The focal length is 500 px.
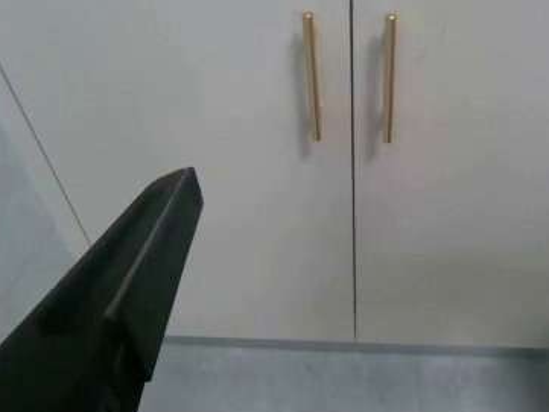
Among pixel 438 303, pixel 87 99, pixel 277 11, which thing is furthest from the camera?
pixel 438 303

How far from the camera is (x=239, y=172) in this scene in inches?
24.88

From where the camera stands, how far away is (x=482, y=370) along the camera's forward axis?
91.0cm

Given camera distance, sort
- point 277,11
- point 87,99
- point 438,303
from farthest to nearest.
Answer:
point 438,303
point 87,99
point 277,11

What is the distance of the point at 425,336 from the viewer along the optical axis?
0.838 metres

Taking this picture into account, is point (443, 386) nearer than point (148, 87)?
No

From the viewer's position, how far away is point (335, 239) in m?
0.694

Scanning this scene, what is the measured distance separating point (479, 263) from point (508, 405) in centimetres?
34.9

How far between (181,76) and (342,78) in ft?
0.567

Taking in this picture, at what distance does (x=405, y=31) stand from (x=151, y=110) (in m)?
0.295

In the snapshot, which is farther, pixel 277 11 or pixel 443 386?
pixel 443 386

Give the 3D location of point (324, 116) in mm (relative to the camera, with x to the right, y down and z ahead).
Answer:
(57, -102, 558)

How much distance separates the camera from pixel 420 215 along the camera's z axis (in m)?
0.640

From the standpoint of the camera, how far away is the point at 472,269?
2.301 feet

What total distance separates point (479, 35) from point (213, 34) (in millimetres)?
265

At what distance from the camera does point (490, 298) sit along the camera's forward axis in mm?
740

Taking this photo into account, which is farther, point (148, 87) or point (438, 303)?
point (438, 303)

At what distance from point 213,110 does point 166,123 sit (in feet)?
0.203

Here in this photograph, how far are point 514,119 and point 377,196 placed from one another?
19.3 centimetres

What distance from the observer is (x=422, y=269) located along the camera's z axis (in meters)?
0.716

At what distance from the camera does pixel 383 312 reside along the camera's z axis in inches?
31.58

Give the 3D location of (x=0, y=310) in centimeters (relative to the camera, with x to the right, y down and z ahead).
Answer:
(-32.9, 12.8, 65.2)

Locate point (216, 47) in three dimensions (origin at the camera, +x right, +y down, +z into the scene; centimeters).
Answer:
(-5.8, -16.2, 51.8)
